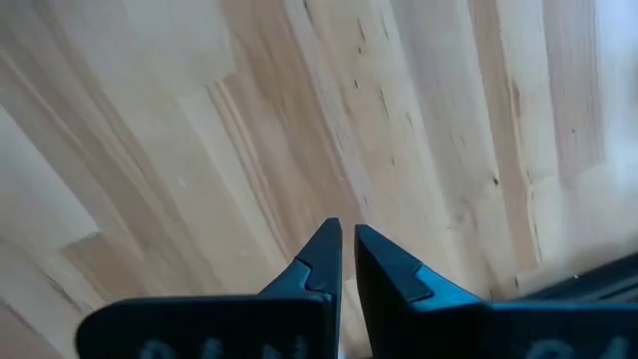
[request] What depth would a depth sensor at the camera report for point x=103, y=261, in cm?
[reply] About 22.0 cm.
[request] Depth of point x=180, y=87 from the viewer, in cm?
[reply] 18.5 cm or so.
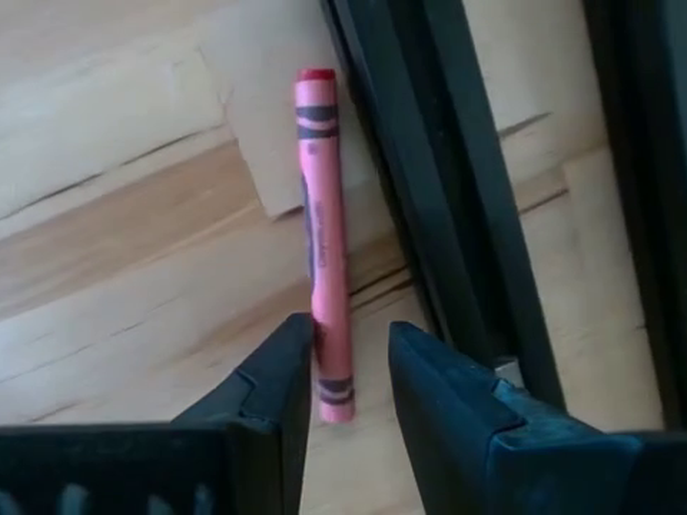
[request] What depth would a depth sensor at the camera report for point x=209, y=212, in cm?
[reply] About 10.0 cm.
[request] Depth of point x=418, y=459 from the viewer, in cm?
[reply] 8.6 cm or so.
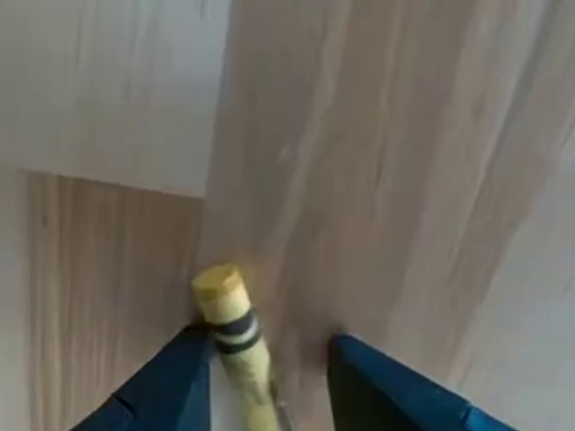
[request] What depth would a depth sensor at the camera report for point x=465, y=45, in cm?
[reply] About 8.9 cm.
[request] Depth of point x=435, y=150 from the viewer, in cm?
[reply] 9.5 cm or so.
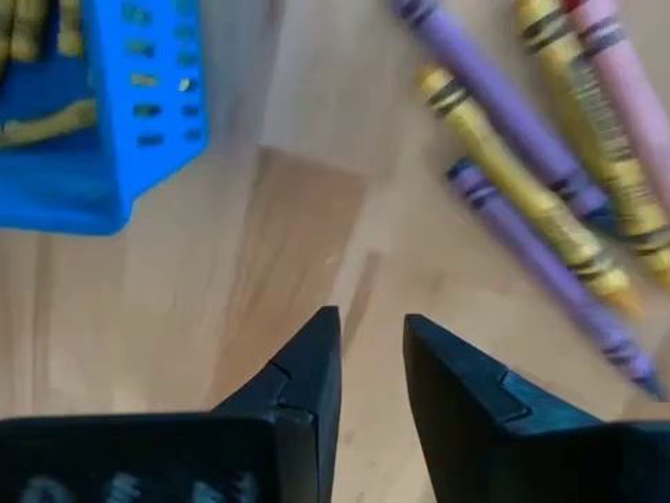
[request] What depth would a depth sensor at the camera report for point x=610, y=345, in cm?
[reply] About 12.8 cm.
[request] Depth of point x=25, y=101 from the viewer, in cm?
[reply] 16.1 cm or so.
